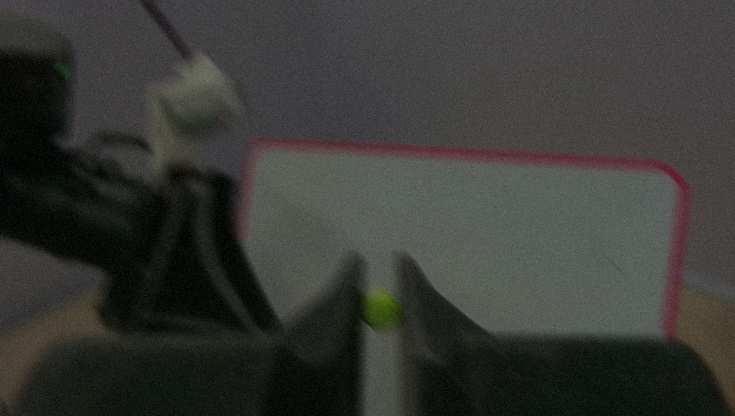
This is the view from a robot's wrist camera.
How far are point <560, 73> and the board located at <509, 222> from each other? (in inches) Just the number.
12.9

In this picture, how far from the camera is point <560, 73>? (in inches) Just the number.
22.5

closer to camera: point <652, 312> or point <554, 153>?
point <652, 312>

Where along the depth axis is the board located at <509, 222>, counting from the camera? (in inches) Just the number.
14.1

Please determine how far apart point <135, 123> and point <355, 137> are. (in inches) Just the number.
17.6

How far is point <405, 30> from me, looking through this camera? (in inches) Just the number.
28.9

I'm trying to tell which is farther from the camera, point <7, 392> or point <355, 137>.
point <355, 137>

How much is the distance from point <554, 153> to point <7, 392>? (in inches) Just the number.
32.2

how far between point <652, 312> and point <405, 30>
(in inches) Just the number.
23.6

